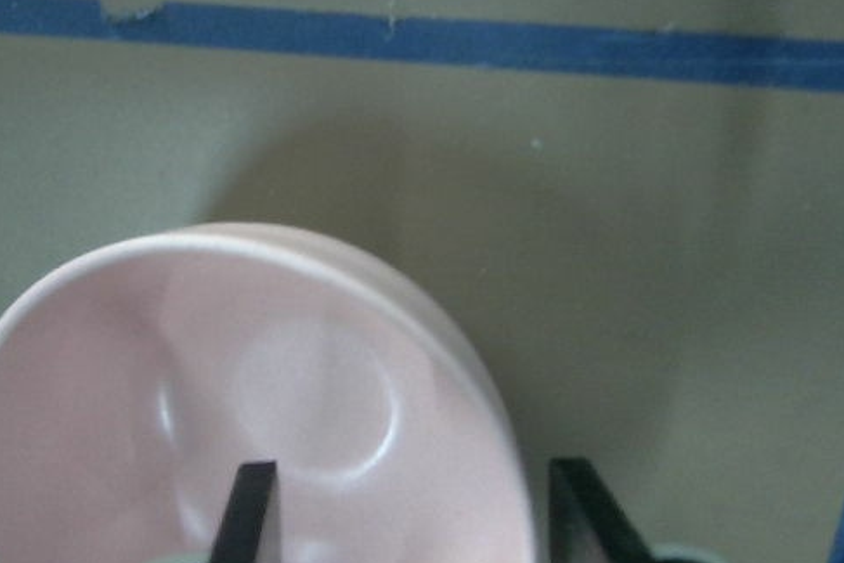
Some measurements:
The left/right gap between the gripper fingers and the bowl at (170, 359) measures 6.0 cm left.
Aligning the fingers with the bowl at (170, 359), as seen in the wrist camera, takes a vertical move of 1.5 cm up.
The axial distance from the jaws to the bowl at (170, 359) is 5.0 cm.
